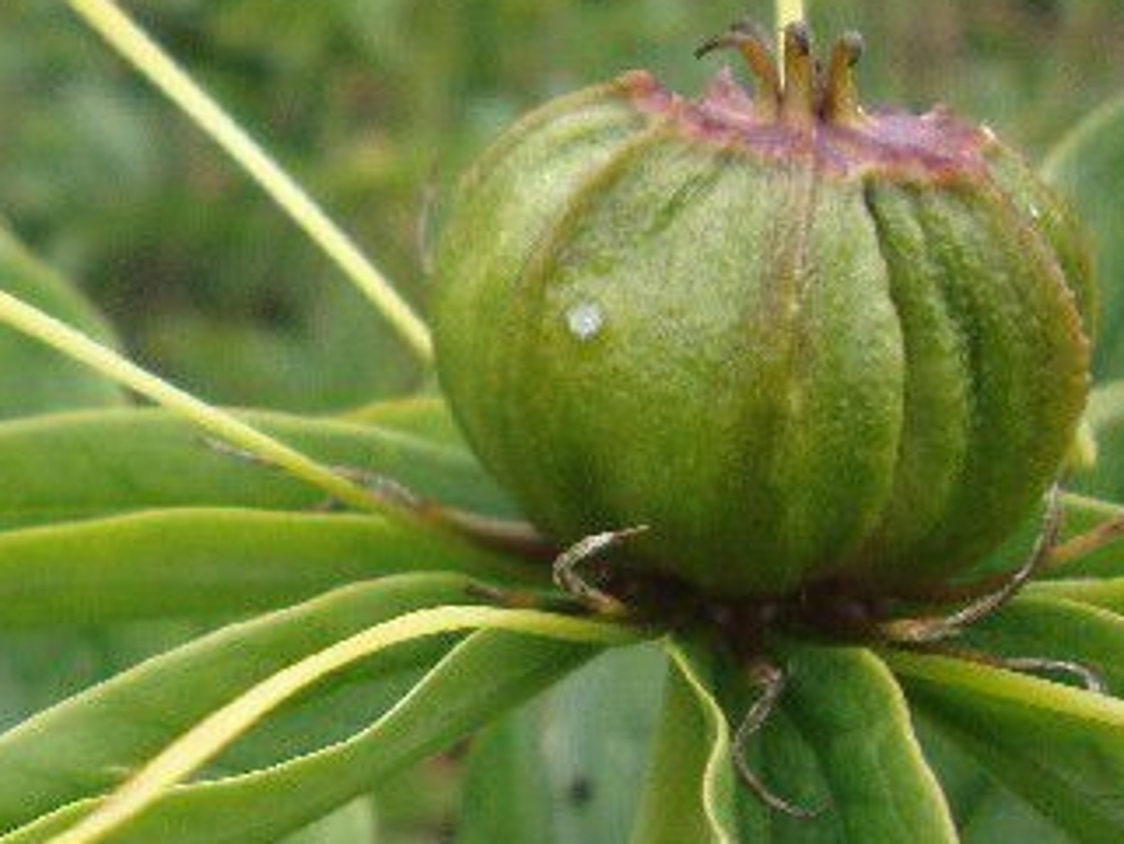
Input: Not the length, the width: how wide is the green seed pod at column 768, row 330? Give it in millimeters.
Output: About 22 millimeters
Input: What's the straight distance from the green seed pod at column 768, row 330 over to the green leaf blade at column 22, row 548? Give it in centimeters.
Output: About 2.6 centimeters
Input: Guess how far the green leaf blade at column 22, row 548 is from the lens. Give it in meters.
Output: About 0.129 meters
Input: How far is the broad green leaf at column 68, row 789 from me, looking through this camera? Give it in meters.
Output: About 0.122 meters
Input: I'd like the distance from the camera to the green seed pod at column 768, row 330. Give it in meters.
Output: About 0.123 meters
